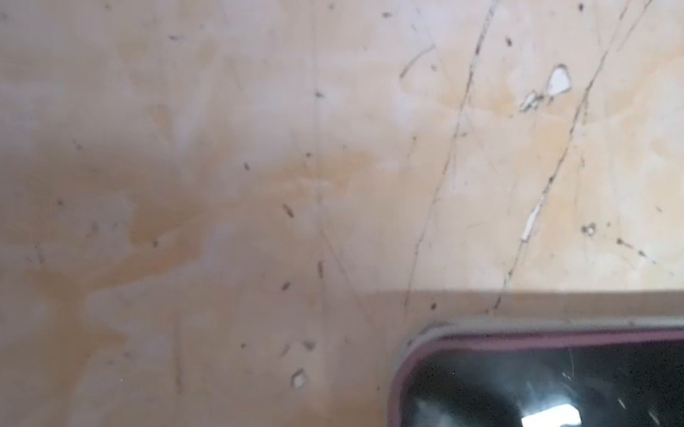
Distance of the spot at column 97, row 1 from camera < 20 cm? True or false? true
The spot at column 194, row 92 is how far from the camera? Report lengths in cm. Around 10.9 cm.
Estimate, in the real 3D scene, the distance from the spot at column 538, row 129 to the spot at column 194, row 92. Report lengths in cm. That's roughly 7.4 cm.
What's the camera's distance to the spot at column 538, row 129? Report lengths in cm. 11.0 cm or so.
